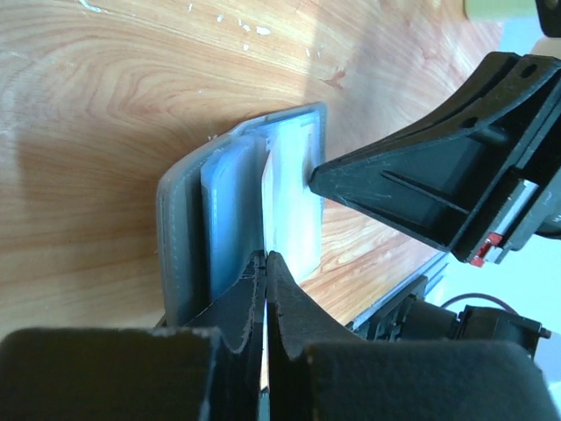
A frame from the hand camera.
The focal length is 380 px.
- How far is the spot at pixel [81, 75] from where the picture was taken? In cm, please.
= 10.8
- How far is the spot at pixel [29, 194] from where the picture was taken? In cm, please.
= 10.5
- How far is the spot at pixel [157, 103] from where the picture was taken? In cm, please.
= 13.1
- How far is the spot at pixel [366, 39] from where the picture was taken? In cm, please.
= 24.5
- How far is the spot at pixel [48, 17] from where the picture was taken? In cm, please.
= 9.8
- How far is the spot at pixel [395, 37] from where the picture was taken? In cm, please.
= 28.0
